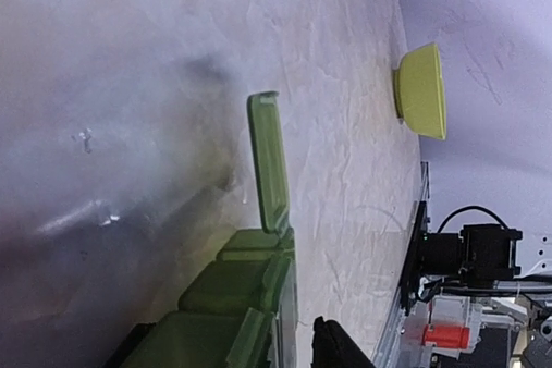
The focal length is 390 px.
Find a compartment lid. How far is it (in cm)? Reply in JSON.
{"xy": [264, 110], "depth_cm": 11.3}
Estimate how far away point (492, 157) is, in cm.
59.3
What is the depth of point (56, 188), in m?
0.078
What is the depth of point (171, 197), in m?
0.109
